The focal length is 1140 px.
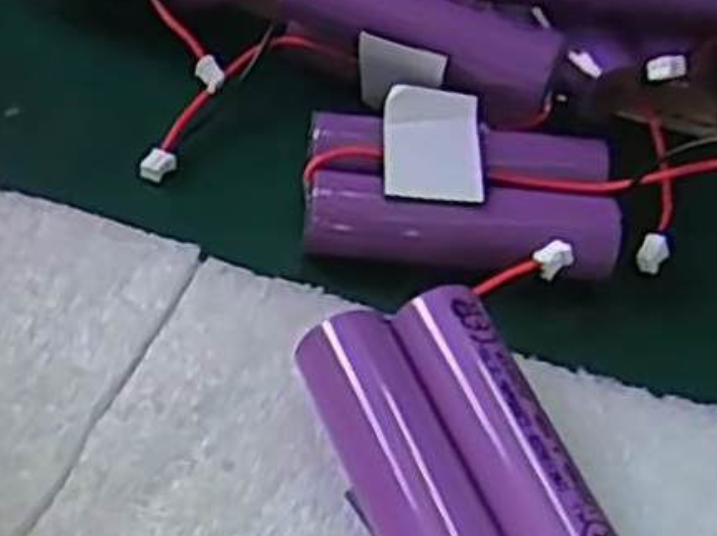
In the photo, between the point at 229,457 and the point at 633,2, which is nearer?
the point at 229,457

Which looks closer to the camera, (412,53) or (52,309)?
(52,309)

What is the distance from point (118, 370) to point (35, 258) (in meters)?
0.033

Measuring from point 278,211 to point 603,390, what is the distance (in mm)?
80

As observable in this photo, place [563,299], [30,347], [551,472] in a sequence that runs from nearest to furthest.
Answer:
[551,472] < [30,347] < [563,299]

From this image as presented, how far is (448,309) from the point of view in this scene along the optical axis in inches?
8.09

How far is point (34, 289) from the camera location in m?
0.221

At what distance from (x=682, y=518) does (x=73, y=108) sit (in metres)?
0.163

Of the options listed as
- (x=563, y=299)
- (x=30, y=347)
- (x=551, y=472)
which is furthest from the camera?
(x=563, y=299)

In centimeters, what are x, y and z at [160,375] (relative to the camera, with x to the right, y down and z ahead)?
(-3.7, 2.0, 21.1)

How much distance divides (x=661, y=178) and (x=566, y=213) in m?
0.021

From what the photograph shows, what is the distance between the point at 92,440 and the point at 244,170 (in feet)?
0.274

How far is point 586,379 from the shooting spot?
22.7 cm

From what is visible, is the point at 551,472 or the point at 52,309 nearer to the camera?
the point at 551,472

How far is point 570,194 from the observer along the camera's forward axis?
250mm

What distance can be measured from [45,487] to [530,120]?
136 millimetres

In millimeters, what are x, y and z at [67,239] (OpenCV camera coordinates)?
(-60, -6, 232)

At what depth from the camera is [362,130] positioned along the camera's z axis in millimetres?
253

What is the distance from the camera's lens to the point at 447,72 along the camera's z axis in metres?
0.259

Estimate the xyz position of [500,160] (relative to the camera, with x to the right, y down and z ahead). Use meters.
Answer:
(0.031, -0.024, 0.255)

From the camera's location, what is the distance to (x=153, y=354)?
8.44 inches

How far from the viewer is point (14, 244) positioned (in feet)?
0.750

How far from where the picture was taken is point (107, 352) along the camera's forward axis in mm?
214
